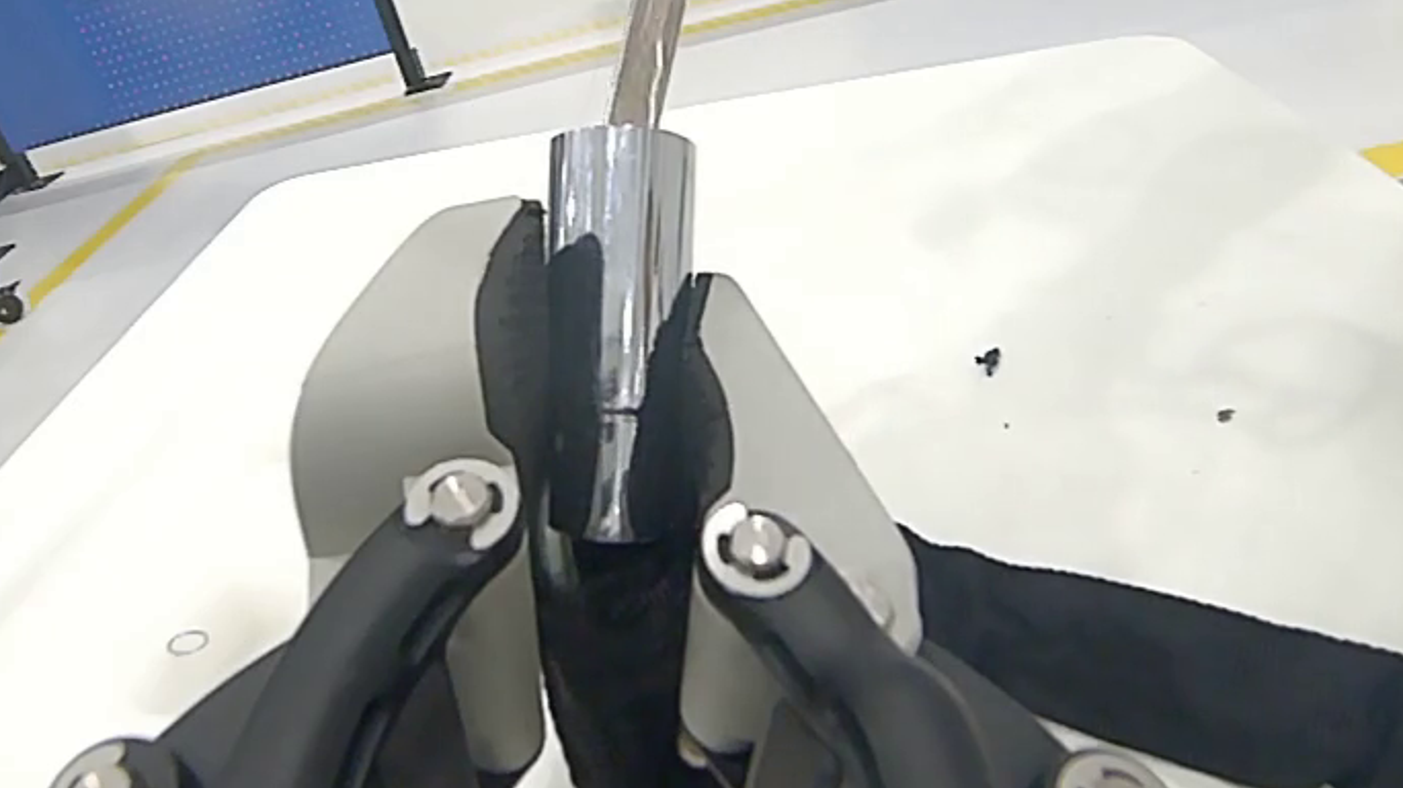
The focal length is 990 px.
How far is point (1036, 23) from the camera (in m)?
2.349
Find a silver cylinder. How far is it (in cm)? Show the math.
Pixel: (612, 222)
Edge pixels: (615, 542), (620, 124)
Apparent size = √((620 − 615)² + (542 − 124)²) = 418 px
Actual size ≈ 5.1 cm
Depth = focal length × actual size / apparent size = 990 × 5.1 / 418 = 12.1 cm
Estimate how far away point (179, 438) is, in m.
0.351
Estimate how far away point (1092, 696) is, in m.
0.202
